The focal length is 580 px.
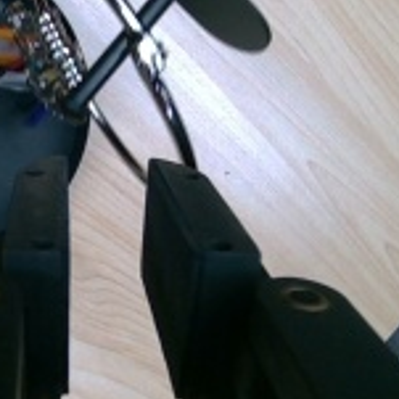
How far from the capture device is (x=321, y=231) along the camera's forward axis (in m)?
0.37

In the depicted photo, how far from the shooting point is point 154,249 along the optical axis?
101 millimetres

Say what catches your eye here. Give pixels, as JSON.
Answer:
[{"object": "metal key ring", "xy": [120, 69]}, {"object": "small beaded charm", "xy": [35, 51]}]

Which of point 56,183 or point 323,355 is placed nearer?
point 323,355

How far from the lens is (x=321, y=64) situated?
1.178 feet

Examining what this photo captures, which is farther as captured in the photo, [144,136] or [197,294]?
[144,136]

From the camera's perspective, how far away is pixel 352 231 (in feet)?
1.25

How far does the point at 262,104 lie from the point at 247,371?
278 mm

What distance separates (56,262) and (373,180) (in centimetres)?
33.0

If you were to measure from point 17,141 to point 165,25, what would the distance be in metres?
0.10

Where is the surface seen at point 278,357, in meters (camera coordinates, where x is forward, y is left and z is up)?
(0.070, -0.008, -0.018)

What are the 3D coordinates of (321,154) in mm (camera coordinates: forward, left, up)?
(367, -69, 27)

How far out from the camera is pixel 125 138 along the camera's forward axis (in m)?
0.32

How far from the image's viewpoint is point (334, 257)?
0.38 metres

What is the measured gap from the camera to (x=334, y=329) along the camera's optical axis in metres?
0.07

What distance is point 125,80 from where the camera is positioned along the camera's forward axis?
12.40 inches

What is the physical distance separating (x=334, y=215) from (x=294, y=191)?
31 mm

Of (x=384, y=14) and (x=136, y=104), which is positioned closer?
(x=136, y=104)
